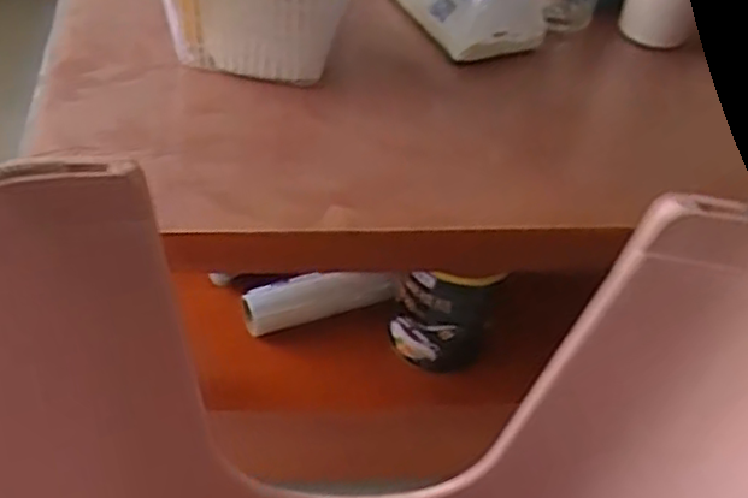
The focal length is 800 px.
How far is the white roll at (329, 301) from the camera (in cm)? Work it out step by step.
Edge pixels: (245, 319), (395, 276)
True span ≈ 16.3 cm
Apparent span = √((395 − 245)² + (319 − 276)²) = 156 px
Distance from the camera = focal length × true span ÷ apparent span = 800 × 16.3 ÷ 156 = 83.6 cm
